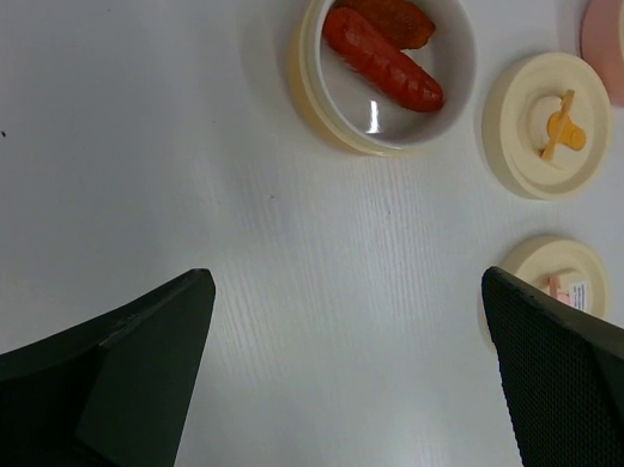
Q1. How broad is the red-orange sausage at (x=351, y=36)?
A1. 2.5cm

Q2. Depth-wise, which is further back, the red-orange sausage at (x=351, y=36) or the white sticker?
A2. the white sticker

